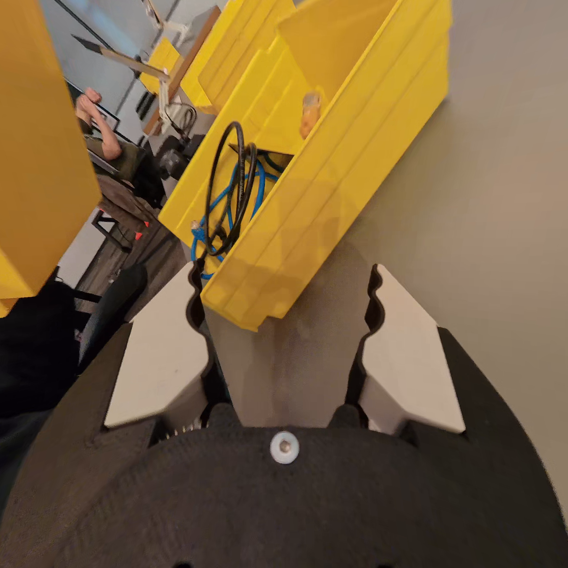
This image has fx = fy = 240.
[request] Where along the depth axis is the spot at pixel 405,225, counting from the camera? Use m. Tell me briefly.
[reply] The depth is 0.205m.
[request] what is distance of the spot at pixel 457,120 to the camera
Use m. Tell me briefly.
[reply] Roughly 0.207m.
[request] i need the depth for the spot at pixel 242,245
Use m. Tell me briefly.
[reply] The camera is 0.173m from the spot at pixel 242,245.
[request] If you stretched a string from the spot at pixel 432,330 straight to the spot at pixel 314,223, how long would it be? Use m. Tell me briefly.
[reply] Roughly 0.136m in a straight line.
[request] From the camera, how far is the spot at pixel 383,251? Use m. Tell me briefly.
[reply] Estimated at 0.209m.
